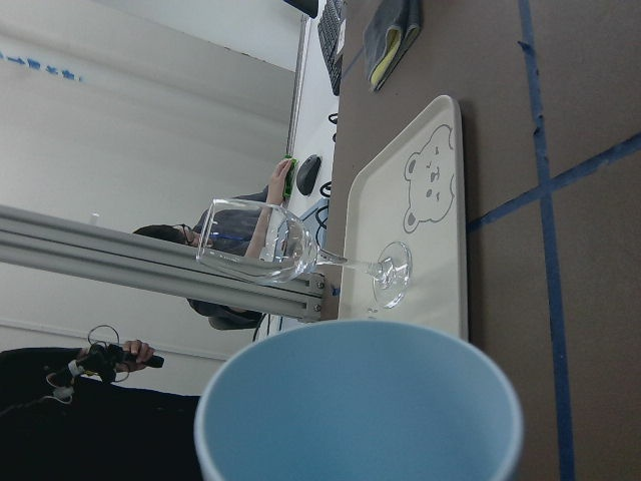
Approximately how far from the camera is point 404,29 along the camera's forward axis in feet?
1.884

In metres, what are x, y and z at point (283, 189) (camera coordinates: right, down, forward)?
(-0.109, -0.157, 1.368)

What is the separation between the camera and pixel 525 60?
37.1 centimetres

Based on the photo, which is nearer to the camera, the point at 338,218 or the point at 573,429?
the point at 573,429

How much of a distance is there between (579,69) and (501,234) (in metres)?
0.124

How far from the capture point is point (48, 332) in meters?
2.163

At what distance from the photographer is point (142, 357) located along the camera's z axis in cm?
127.1

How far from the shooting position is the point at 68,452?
3.333ft

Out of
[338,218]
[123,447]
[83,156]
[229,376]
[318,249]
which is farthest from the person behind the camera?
[83,156]

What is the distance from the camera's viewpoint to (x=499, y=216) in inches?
14.11

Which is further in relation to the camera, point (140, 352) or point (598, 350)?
point (140, 352)

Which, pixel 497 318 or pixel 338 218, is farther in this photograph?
pixel 338 218

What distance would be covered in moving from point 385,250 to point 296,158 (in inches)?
35.40

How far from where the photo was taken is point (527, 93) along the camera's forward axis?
36.1cm

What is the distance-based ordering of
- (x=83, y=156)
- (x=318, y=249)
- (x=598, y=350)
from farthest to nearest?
(x=83, y=156), (x=318, y=249), (x=598, y=350)

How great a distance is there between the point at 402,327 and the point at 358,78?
24.60 inches

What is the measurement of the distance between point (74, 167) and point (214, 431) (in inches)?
104.29

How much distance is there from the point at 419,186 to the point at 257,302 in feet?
0.863

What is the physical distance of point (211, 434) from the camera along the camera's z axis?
0.149 m

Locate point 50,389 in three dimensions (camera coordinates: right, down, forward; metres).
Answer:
(-0.616, 0.333, 1.058)

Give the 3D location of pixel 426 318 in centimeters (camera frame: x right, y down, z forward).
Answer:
(9.3, 6.6, 41.1)

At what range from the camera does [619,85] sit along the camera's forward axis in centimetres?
28.4

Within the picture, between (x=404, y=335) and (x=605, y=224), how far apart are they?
0.170 m
